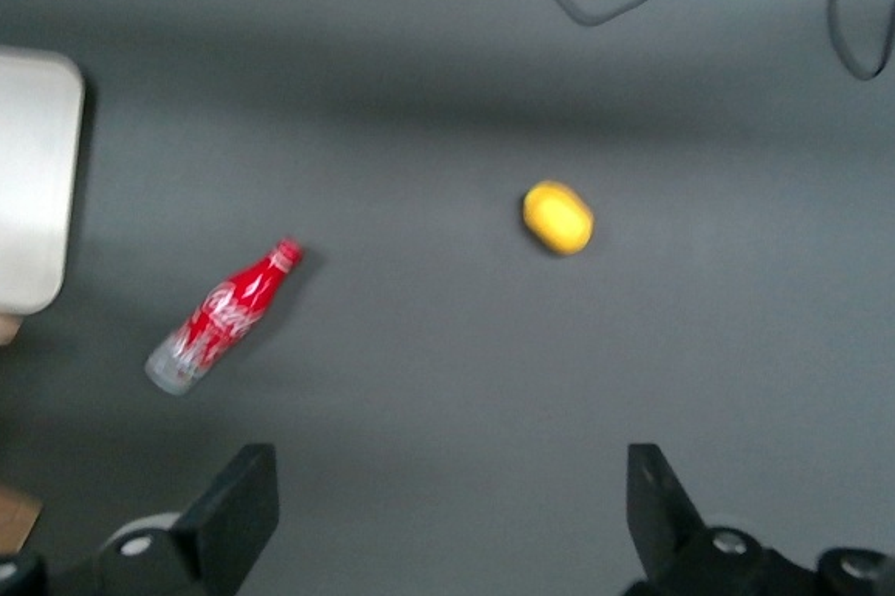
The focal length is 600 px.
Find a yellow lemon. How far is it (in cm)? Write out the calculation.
Position in the image: (558, 219)
Edge pixels: (528, 189), (586, 247)
Size in pixels = √((586 − 528)² + (247 − 189)²) = 82 px
True size ≈ 8.7 cm
Distance from the camera = focal length × true size ÷ size in pixels = 600 × 8.7 ÷ 82 = 63.7 cm
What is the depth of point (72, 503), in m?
0.64
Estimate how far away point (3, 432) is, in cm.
63.5
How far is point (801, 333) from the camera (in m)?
0.68
